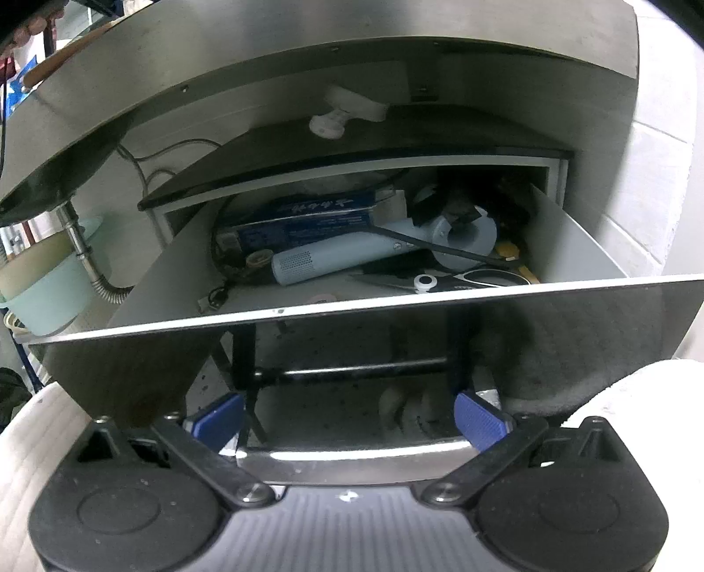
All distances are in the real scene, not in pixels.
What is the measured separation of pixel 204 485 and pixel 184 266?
327 millimetres

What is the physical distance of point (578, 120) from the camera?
0.694 feet

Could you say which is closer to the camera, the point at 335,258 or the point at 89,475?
the point at 89,475

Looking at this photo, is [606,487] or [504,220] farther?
[504,220]

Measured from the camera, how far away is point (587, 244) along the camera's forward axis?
20.7 cm

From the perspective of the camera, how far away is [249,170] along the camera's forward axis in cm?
27.5

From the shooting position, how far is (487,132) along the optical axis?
0.929ft

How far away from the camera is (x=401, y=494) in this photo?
0.057m

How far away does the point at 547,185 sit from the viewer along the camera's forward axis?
263 millimetres

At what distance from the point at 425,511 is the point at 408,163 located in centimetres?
27.6

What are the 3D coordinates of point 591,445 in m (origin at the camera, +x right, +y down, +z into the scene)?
(0.073, 0.038, 0.074)

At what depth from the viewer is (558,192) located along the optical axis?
264mm

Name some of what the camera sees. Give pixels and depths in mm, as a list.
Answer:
- open drawer (572, 246): 229 mm
- dark blue box (304, 219): 364 mm

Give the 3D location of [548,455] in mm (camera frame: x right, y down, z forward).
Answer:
(58, 39, 77)

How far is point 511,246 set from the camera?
0.332 metres

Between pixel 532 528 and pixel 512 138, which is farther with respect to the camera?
pixel 512 138

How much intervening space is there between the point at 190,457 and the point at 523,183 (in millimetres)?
360

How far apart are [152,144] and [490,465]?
702 millimetres
